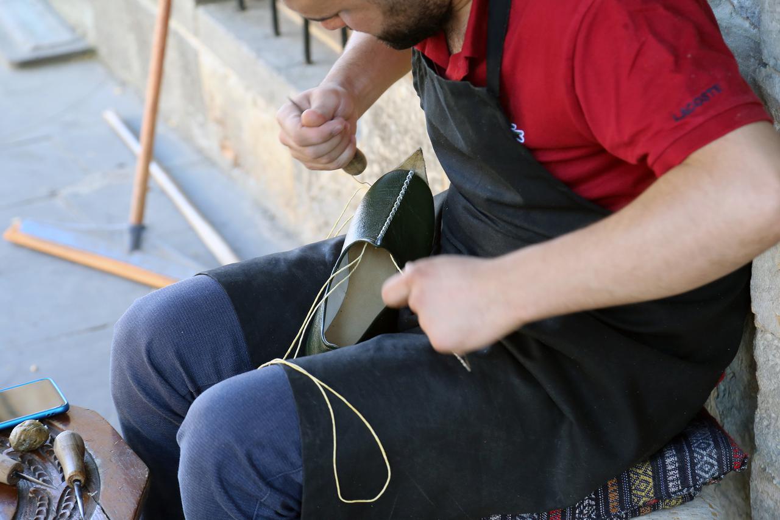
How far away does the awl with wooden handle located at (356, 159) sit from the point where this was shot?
Depth: 1.54 m.
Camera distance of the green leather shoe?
I'd say 1.40 m.
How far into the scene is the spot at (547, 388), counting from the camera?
About 1.30 m.
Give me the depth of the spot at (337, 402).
About 1.27 m.
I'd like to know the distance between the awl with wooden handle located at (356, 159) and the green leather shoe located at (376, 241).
Straight line: 0.17 m.
